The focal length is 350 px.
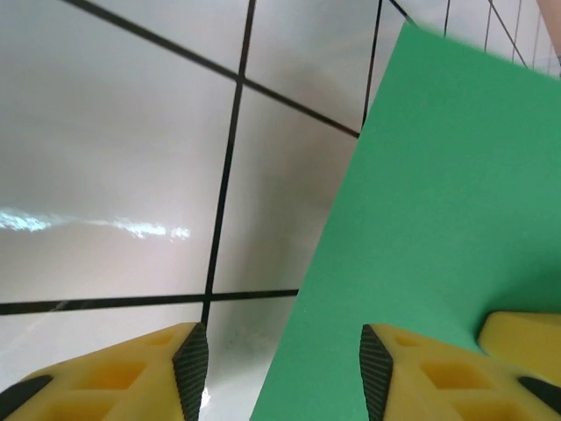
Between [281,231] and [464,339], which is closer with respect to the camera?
[464,339]

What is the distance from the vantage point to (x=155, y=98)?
13.3cm

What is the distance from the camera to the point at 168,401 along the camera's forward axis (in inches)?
2.67

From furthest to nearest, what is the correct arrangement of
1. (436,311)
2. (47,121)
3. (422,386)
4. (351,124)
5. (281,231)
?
(351,124) → (281,231) → (436,311) → (47,121) → (422,386)

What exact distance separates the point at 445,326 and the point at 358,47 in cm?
17.0

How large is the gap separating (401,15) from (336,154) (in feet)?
0.41

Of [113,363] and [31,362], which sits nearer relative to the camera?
[113,363]

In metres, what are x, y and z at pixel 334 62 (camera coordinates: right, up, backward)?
(0.032, 0.087, -0.202)

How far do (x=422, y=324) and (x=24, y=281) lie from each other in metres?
0.14

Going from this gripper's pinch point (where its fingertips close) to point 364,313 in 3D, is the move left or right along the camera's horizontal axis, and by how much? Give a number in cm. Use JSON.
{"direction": "right", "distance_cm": 3.2}

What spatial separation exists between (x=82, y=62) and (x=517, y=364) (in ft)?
0.60

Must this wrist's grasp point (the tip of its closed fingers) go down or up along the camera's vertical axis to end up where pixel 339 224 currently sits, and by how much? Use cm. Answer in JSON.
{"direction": "up", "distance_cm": 2.9}

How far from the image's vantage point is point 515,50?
0.44 meters

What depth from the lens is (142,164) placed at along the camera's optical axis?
13.1 centimetres

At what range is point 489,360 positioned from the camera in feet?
0.23

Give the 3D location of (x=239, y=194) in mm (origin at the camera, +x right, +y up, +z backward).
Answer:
(-18, 9, -164)

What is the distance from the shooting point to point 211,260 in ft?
0.51

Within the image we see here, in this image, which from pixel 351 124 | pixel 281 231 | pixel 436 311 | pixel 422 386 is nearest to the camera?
pixel 422 386

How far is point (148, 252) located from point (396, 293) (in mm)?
98

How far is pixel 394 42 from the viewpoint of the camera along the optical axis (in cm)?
24.4

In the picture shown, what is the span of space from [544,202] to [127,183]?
154 mm

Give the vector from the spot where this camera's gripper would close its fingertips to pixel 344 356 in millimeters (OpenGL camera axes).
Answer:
(25, -23, -42)

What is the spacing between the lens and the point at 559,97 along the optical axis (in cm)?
12.2

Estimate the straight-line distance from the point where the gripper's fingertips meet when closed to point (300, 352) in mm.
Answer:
49

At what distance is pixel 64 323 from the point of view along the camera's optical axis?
0.12 m

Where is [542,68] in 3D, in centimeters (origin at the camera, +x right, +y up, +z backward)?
(41.9, 22.9, -54.7)

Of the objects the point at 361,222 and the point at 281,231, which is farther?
the point at 281,231
